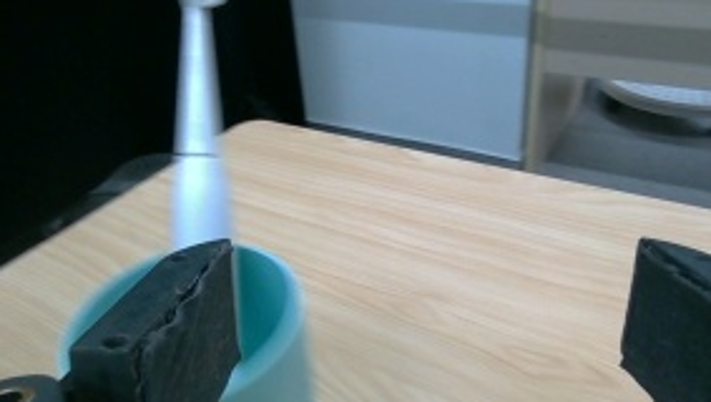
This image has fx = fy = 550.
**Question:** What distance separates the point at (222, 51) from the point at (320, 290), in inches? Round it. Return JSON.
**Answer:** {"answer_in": 45}

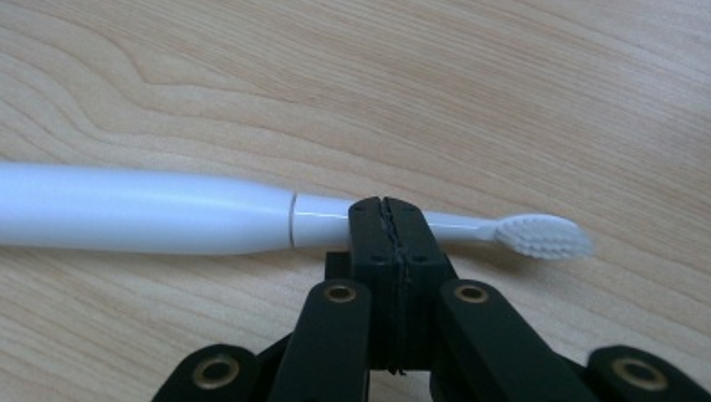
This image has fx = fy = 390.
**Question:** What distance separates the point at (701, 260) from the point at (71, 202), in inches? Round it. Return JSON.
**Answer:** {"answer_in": 7}

